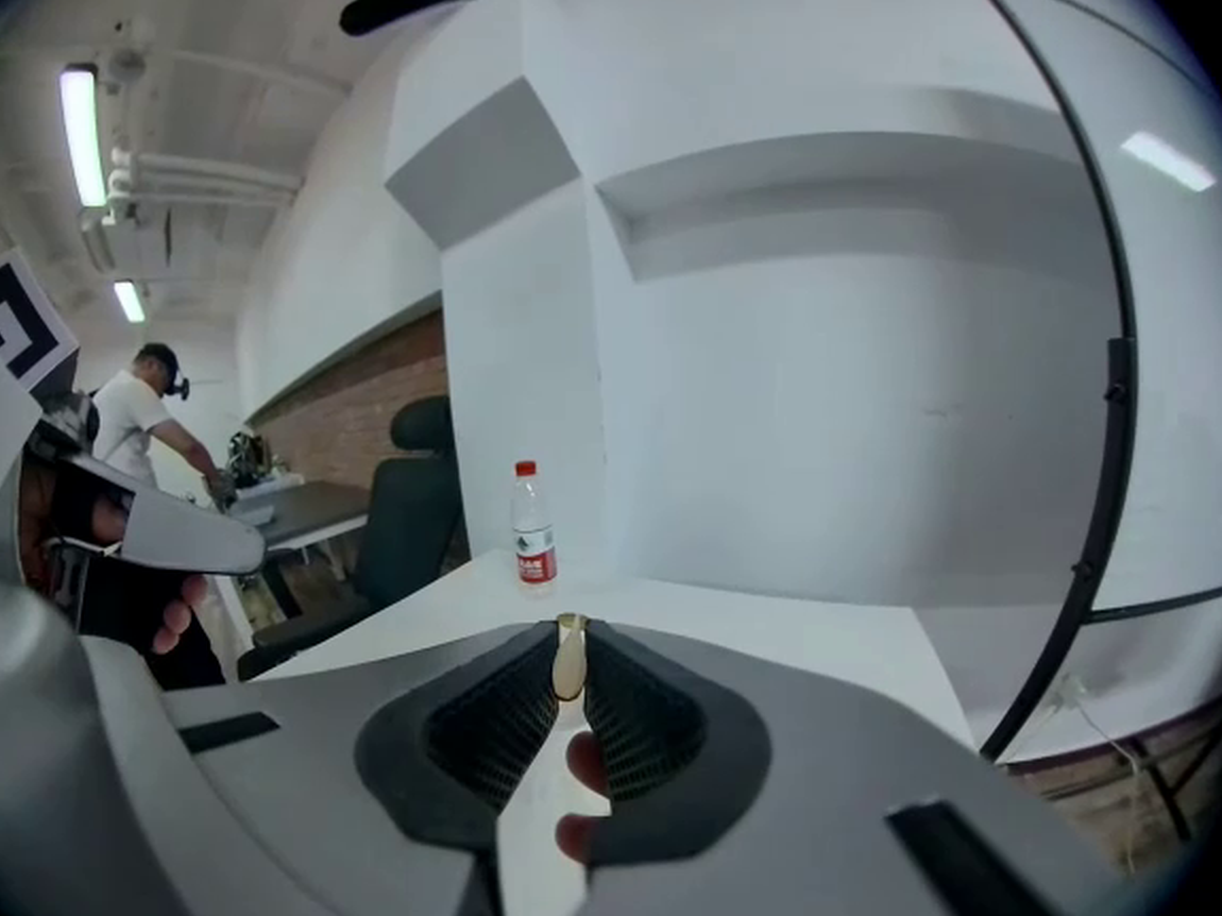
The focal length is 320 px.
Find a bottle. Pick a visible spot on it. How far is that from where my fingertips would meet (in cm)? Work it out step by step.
Where the fingertips would meet: pixel (549, 608), depth ≈ 10.7 cm
Bottle: pixel (534, 540), depth ≈ 45.5 cm
Forward = object depth - fingertip depth = 45.5 - 10.7 = 34.8 cm
Right of the fingertips ≈ -4.4 cm
Down from the fingertips ≈ 6.8 cm
Total distance = √(forward² + right² + down²) = √(34.8² + (-4.4)² + 6.8²) = 35.7 cm
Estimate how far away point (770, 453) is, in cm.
54.6
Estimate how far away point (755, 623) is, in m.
0.362
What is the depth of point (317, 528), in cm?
97.4
